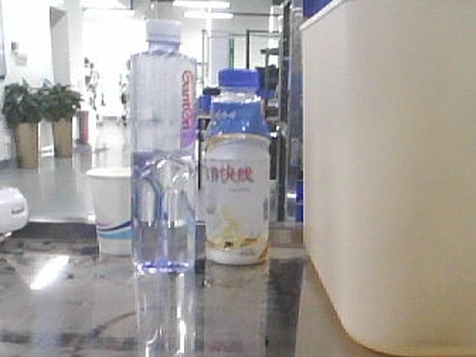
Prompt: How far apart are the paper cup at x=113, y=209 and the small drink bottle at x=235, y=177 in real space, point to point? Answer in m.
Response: Looks like 0.131 m.

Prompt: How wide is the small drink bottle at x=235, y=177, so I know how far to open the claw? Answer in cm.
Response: Somewhere near 6.2 cm.

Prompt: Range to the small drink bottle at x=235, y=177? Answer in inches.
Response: 25.4 in or so.

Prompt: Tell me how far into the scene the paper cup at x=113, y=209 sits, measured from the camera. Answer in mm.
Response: The camera is 687 mm from the paper cup at x=113, y=209.

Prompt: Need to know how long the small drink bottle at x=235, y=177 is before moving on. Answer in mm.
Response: 184 mm end to end.

